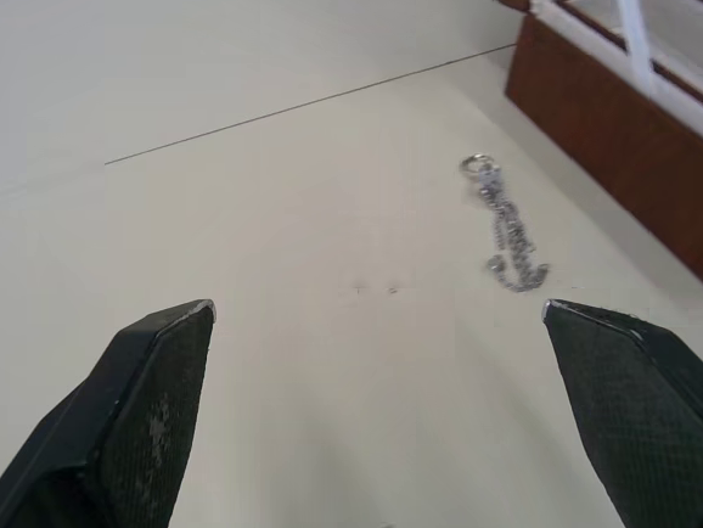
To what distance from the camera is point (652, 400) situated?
0.07 meters

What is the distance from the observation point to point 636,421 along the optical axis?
0.236 ft

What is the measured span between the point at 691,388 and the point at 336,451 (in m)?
0.12

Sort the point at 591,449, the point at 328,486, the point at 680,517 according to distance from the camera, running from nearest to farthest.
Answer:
the point at 680,517
the point at 591,449
the point at 328,486

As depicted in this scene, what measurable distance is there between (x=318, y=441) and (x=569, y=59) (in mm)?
219

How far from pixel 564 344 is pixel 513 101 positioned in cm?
23.7

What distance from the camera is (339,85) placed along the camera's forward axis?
310mm

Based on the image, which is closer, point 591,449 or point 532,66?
point 591,449

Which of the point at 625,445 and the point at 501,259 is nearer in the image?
the point at 625,445

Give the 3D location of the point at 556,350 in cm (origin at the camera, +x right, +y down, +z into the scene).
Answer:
(4.1, 1.7, 9.6)

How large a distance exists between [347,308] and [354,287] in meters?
0.01

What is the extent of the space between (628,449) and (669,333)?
0.062 ft

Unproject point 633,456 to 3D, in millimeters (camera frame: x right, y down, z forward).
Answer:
(43, 29, 73)

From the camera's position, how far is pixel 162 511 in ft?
0.23

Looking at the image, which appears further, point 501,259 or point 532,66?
point 532,66

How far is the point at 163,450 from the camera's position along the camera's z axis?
2.79 inches

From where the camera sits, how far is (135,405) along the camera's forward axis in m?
0.06

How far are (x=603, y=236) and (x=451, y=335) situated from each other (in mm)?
95

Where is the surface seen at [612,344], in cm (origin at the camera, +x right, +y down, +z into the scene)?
(4.2, 1.3, 7.8)

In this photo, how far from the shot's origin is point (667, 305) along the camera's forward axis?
0.20 m

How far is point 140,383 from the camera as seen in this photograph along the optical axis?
0.209 feet

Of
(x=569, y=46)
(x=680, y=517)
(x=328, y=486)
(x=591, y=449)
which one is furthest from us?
(x=569, y=46)

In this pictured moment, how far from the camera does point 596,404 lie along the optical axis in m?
0.08
